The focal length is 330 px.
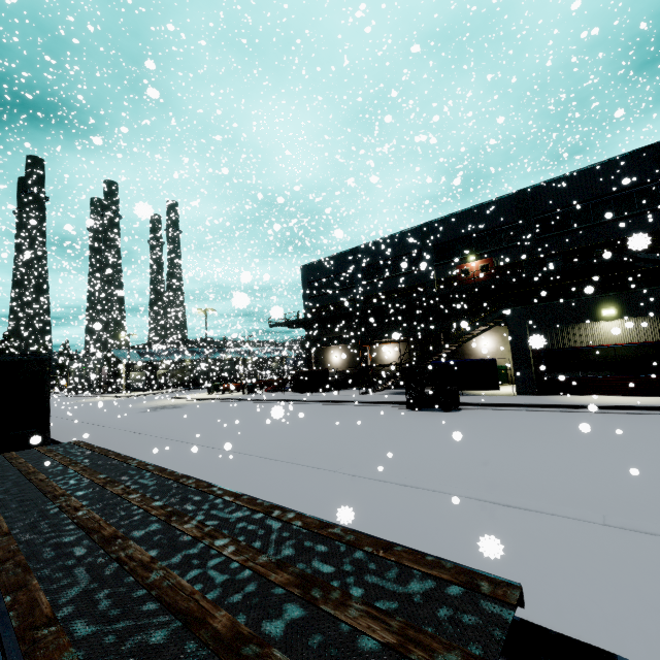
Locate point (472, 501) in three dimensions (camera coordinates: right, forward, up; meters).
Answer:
(2.51, 5.79, -3.01)

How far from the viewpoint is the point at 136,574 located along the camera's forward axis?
8.17 ft

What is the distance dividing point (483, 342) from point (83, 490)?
92.3 feet

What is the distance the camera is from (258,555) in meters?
2.63

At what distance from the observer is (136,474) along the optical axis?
5.10 meters

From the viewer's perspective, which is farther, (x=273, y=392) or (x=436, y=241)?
(x=273, y=392)

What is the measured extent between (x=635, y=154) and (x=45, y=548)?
32.5m

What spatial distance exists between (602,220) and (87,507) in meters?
30.4

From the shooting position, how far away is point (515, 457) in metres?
8.82

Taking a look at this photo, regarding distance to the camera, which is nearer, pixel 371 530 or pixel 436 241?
pixel 371 530

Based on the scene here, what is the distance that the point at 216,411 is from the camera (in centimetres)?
2370

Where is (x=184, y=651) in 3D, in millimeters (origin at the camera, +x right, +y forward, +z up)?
(-792, 1790, -1742)

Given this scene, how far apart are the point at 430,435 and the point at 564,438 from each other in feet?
13.2

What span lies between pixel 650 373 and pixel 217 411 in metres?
24.8

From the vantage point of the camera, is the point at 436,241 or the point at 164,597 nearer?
the point at 164,597

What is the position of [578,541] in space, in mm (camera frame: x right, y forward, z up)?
(3294, 4383, -2815)

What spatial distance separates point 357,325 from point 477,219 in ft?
50.0

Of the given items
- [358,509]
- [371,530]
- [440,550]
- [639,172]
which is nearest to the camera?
[440,550]

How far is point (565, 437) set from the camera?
33.8 ft

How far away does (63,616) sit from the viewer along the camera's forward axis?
213 cm

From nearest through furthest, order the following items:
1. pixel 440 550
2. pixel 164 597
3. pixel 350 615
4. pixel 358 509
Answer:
pixel 350 615 < pixel 164 597 < pixel 440 550 < pixel 358 509

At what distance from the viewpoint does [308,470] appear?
820 centimetres

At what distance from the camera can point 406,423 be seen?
47.4 ft
